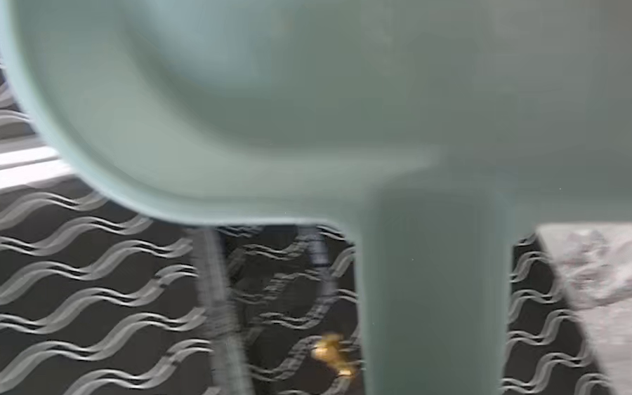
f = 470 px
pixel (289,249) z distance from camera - 62.0 cm
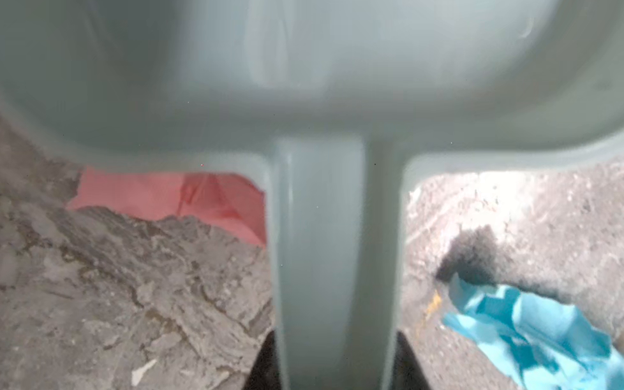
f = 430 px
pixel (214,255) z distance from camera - 15.3 cm
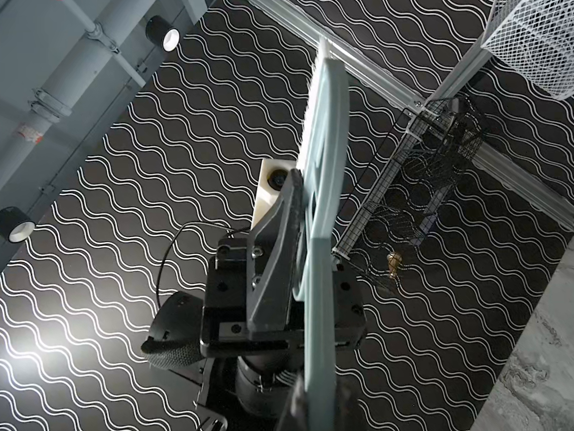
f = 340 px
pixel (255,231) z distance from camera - 22.0 cm
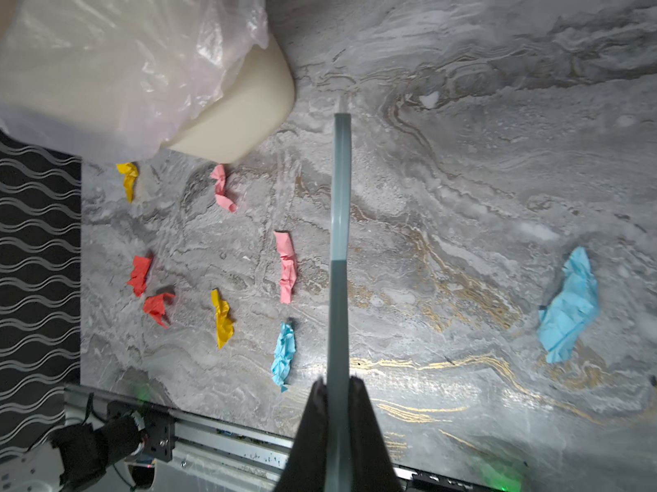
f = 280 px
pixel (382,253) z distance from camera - 34.0 cm
